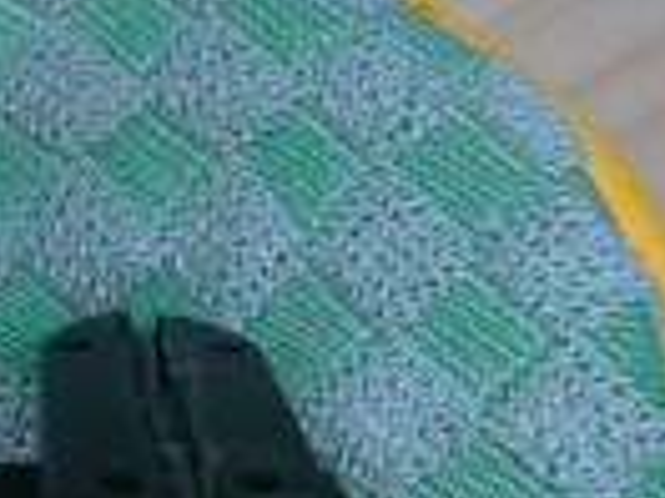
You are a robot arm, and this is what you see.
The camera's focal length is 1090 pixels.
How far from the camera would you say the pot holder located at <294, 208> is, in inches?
4.3
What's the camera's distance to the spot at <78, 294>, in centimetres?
10.5
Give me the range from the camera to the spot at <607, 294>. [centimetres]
10.9
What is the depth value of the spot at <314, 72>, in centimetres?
11.5
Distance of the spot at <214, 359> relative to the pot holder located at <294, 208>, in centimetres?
2.0
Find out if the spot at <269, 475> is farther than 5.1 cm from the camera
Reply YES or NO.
YES
